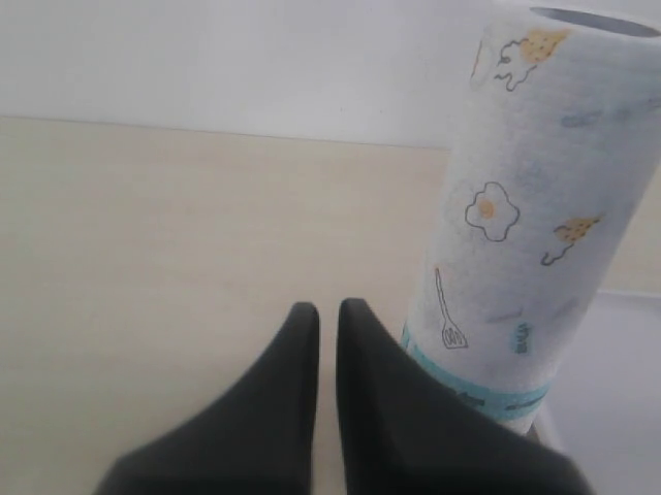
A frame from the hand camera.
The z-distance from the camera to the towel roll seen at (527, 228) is 20 cm.
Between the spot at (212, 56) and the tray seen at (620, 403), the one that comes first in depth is the tray seen at (620, 403).
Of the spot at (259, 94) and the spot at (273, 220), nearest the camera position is the spot at (273, 220).
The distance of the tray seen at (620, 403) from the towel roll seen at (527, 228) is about 22 cm.
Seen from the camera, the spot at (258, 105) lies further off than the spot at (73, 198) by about 15 cm.
